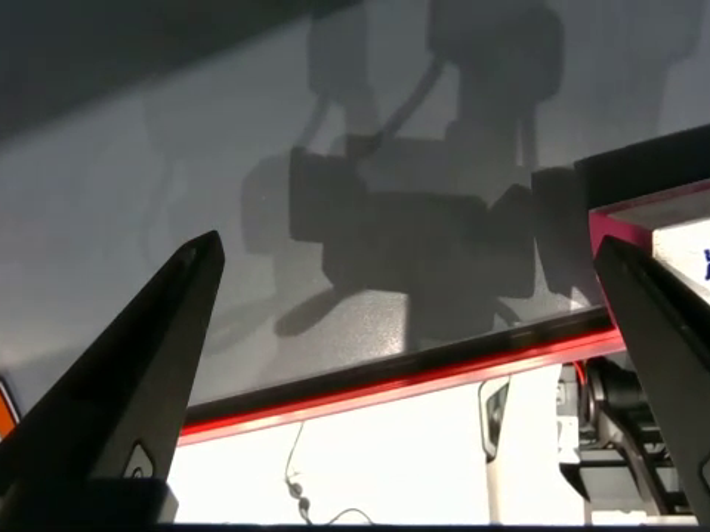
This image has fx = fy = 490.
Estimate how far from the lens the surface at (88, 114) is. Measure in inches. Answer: About 7.9 inches.
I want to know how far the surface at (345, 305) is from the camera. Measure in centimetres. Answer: Somewhere near 18.8 centimetres.
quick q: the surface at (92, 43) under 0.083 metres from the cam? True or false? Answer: False.
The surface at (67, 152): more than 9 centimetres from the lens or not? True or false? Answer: True.
